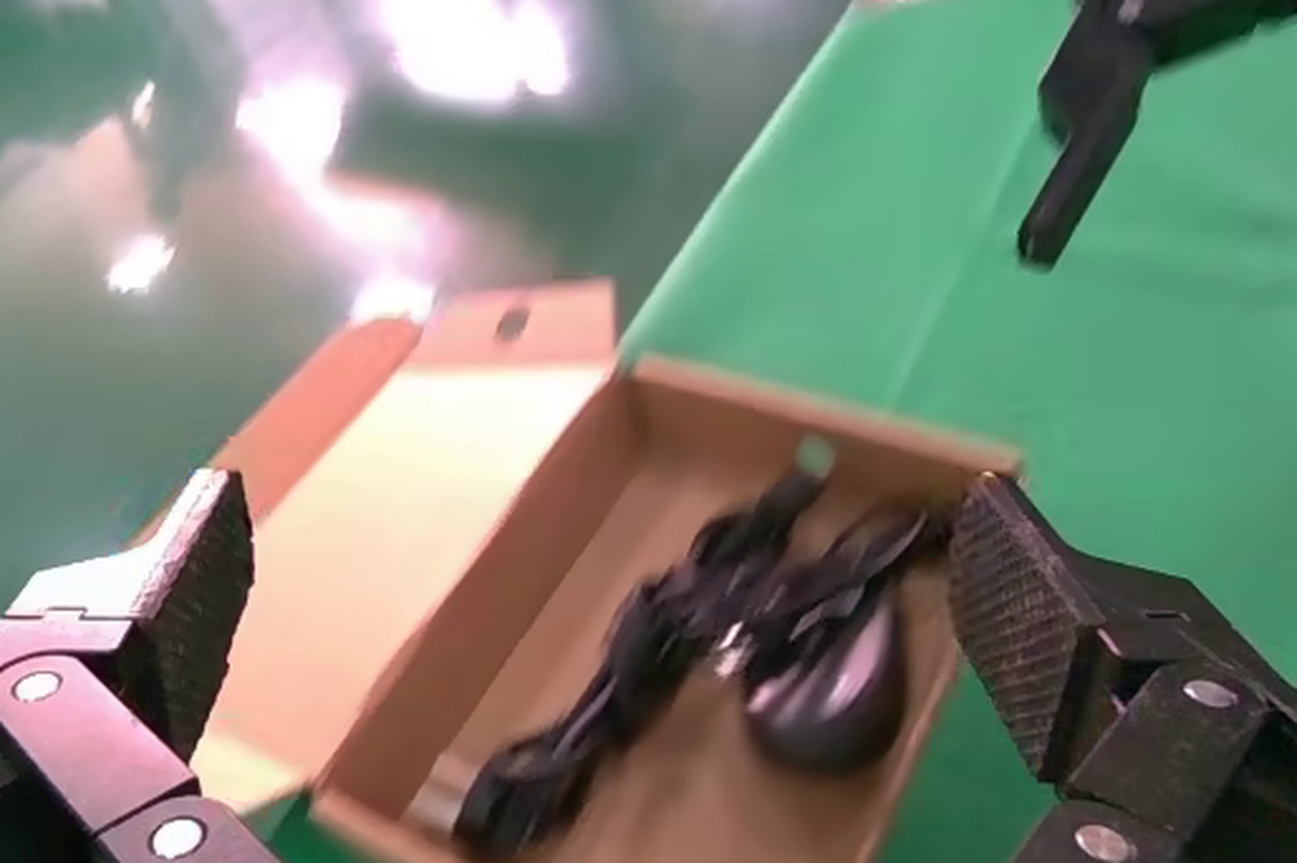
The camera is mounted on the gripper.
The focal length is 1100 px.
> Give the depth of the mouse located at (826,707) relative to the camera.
39.4 cm
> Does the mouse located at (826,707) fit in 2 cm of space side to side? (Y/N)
N
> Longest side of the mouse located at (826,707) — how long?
6.2 cm
